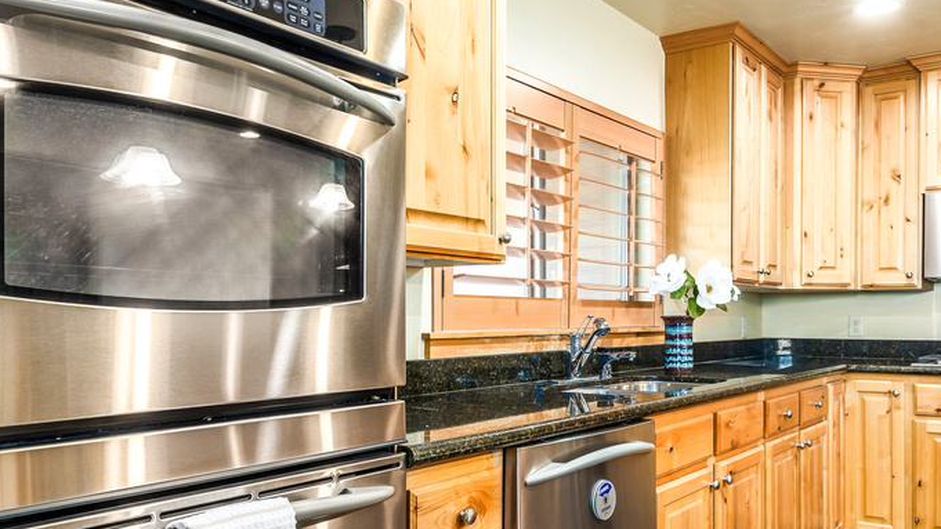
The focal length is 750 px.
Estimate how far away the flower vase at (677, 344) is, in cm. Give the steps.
Edge pixels: (677, 314), (680, 374)
Physical span ≈ 25.3 cm
Apparent span = √((680 − 677)² + (374 − 314)²) = 60 px
Distance = focal length × physical span / apparent span = 750 × 25.3 / 60 = 316.2 cm
